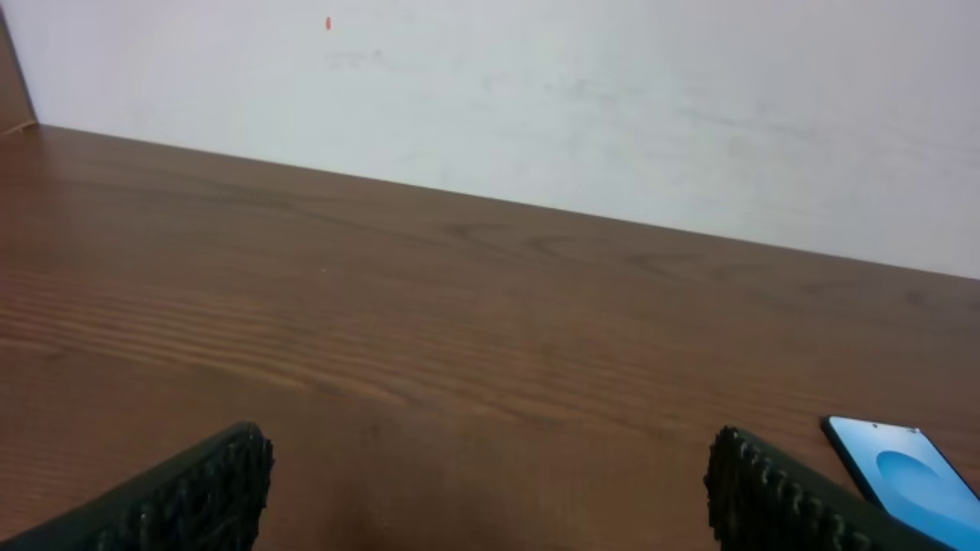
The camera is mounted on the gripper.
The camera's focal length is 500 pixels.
State the up/down offset of the phone at (907, 479) from the gripper's pointing line in the end effector's frame.

down 18.5 centimeters

how much to nudge the hand left or right for the phone at (907, 479)

right 26.7 centimeters

